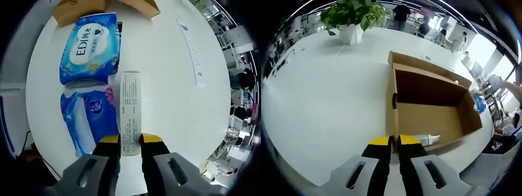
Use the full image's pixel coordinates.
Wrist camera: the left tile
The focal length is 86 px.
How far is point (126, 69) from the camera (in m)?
0.173
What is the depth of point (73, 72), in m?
0.121
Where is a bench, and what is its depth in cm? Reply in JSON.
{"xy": [162, 81], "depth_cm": 18.7}
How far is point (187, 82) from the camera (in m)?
0.203
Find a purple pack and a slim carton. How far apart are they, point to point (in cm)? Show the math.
Purple pack: pixel (91, 123), depth ≈ 10.1 cm
Slim carton: pixel (130, 110), depth ≈ 10.6 cm
Gap in the image plane ≈ 5.3 cm
Depth gap = 10.6 − 10.1 = 0.5 cm
Distance = √(gap in the image plane² + depth gap²) = √(5.3² + 0.5²) = 5.3 cm
